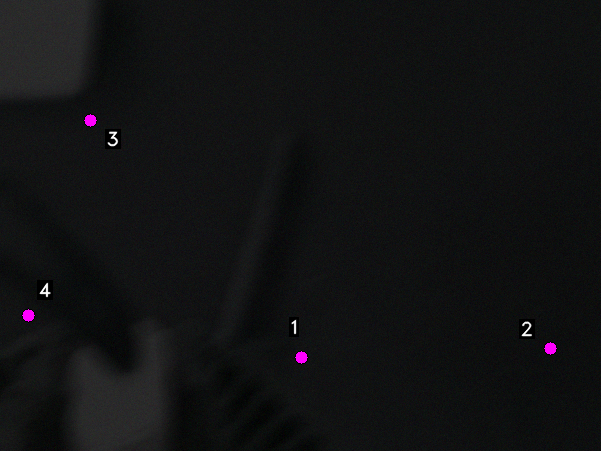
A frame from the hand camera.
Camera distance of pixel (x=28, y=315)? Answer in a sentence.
Along the camera's viewing axis, pixel (x=28, y=315) is 0.22 meters out.
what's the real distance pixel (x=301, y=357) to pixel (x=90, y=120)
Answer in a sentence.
Going straight from pixel (x=301, y=357) to pixel (x=90, y=120) covers 0.08 meters.
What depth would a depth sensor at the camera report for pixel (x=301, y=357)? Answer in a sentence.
Measured from the camera, pixel (x=301, y=357) is 0.21 meters away.
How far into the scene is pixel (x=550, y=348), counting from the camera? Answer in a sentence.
Pixel (x=550, y=348) appears at a camera distance of 0.20 meters.
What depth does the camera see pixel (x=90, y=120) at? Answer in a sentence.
Along the camera's viewing axis, pixel (x=90, y=120) is 0.23 meters out.
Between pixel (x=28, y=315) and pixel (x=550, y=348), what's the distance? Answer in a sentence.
Taking depth into account, pixel (x=28, y=315) and pixel (x=550, y=348) are 0.11 meters apart.
